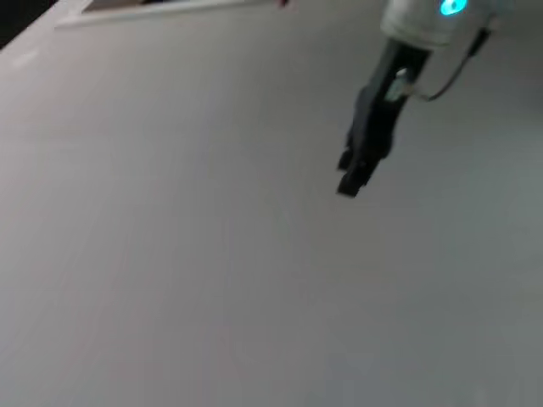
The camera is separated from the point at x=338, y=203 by 54.0 centimeters.
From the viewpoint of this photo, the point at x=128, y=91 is 78.0 centimeters away.
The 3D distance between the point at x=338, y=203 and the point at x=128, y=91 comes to 40.8 centimeters.
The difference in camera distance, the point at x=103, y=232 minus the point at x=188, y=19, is -32.6 centimeters.
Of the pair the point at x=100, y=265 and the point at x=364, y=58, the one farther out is the point at x=364, y=58.
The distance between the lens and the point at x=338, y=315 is 45.5 centimeters.
